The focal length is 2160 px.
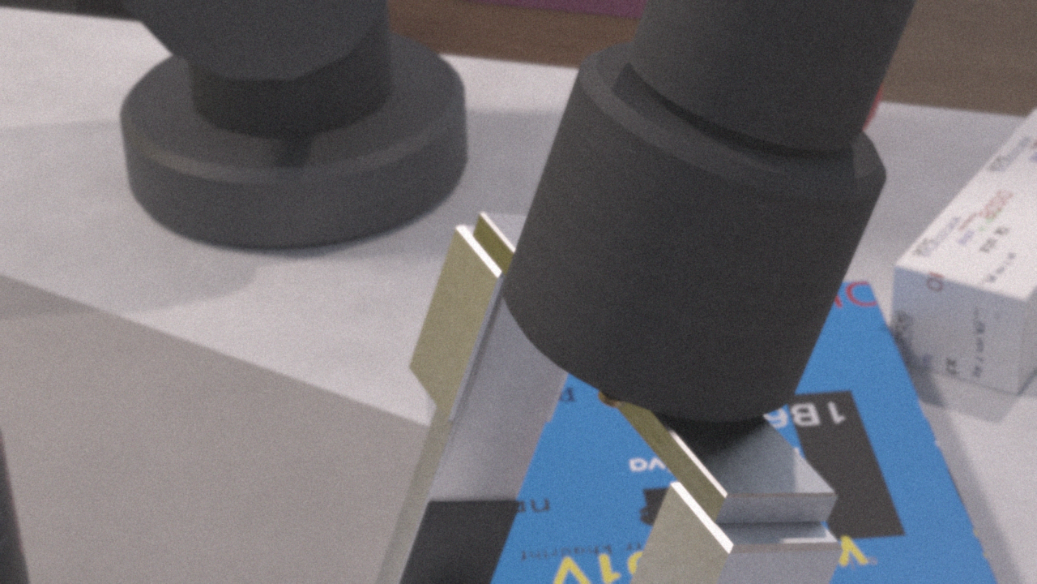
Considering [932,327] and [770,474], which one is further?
[932,327]

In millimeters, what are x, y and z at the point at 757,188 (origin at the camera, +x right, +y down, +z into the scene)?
(38, -16, 340)

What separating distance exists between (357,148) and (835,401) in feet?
0.728

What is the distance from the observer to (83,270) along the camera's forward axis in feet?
2.672

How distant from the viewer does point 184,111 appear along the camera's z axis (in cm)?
84.8

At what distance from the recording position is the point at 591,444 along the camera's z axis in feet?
2.231

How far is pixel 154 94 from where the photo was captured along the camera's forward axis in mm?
861

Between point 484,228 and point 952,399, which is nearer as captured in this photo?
point 484,228

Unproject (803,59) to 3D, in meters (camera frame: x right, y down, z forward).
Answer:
(0.045, -0.036, 0.338)

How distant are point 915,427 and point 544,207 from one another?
1.138ft

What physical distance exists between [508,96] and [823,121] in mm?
589

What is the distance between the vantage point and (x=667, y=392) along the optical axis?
0.356 metres

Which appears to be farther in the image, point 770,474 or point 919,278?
point 919,278

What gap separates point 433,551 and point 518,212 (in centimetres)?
42.0

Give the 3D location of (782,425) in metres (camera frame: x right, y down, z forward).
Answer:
(0.084, 0.042, 0.686)

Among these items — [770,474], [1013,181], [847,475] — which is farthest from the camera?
[1013,181]

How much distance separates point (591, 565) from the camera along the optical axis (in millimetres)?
629

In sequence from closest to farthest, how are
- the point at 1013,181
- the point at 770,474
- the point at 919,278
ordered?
the point at 770,474
the point at 919,278
the point at 1013,181

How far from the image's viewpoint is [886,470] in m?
0.664

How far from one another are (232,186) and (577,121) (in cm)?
46.6

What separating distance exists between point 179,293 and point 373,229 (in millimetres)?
79

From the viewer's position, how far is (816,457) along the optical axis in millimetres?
671

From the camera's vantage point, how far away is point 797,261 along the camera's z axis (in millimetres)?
349
